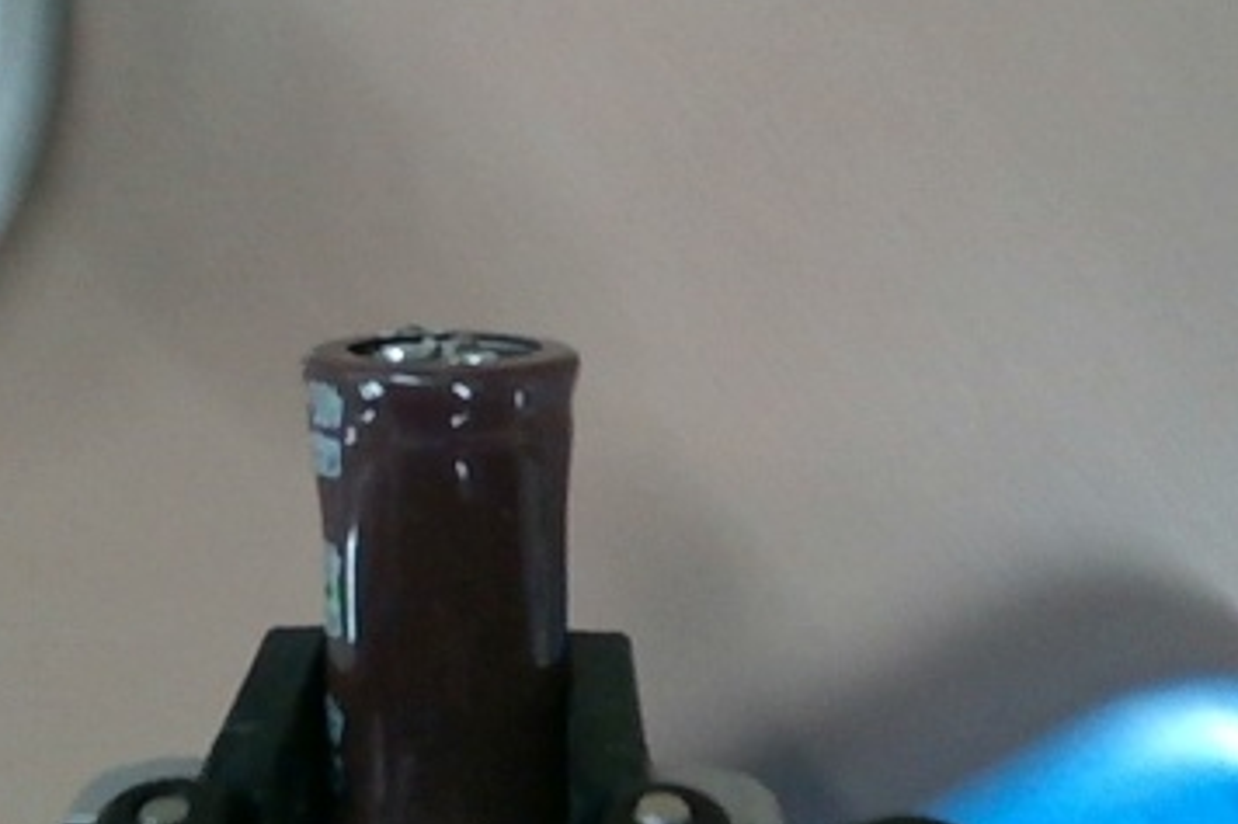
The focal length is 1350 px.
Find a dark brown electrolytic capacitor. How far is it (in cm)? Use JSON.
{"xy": [439, 617], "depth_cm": 13.5}
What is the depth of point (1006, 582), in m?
0.239
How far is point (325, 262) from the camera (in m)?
0.248
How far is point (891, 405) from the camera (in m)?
0.239
